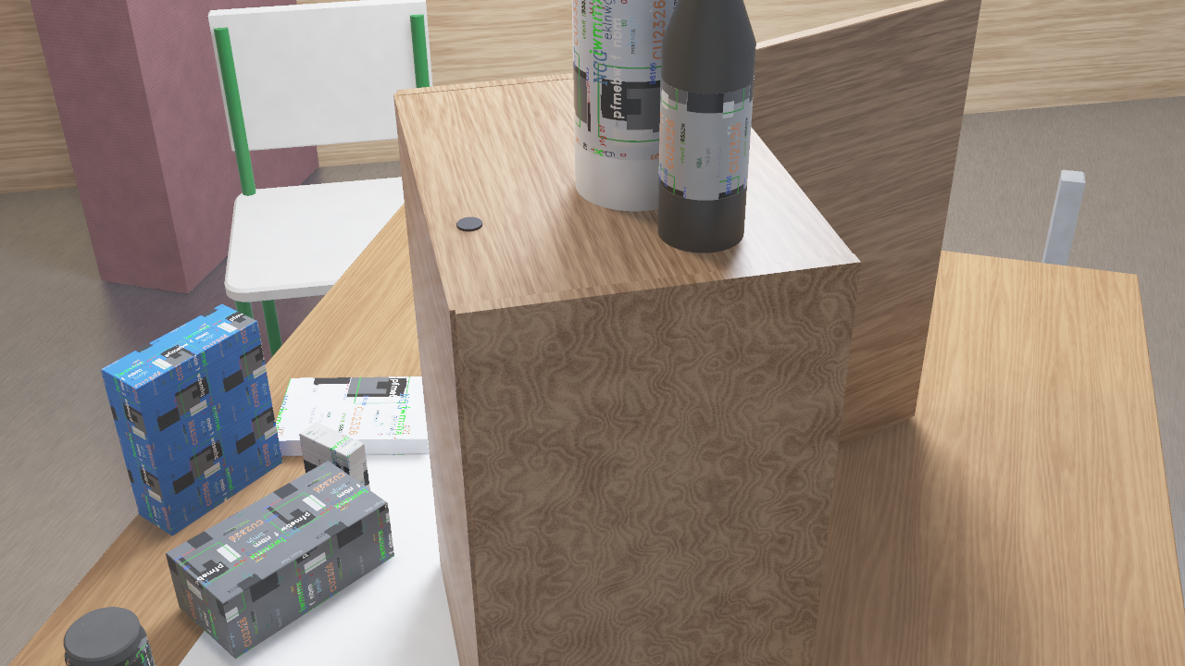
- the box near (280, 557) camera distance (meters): 1.3
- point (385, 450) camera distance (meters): 1.6
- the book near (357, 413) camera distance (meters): 1.6
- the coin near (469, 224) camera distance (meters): 0.9
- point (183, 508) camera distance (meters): 1.4
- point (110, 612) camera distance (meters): 1.2
